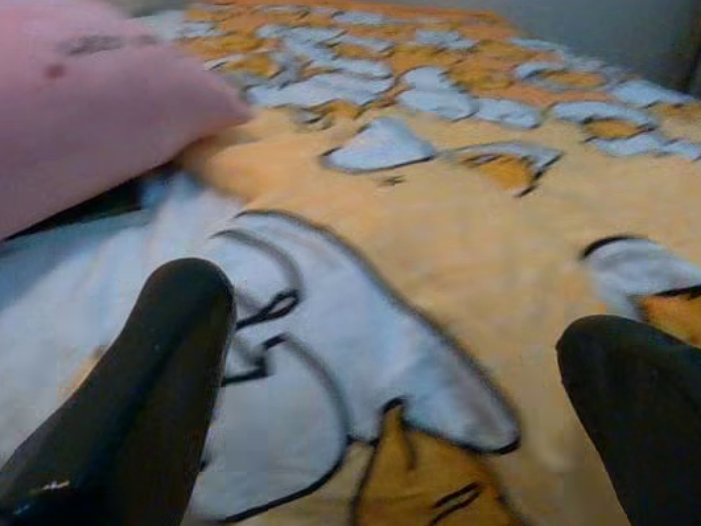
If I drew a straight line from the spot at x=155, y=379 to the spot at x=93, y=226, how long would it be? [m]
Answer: Approx. 0.419 m
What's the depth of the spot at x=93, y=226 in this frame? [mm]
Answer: Approx. 442 mm
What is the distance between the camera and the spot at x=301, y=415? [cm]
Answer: Approx. 34.3 cm
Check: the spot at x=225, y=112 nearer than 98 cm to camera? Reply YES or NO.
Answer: YES
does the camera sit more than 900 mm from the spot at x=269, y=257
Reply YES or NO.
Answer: NO
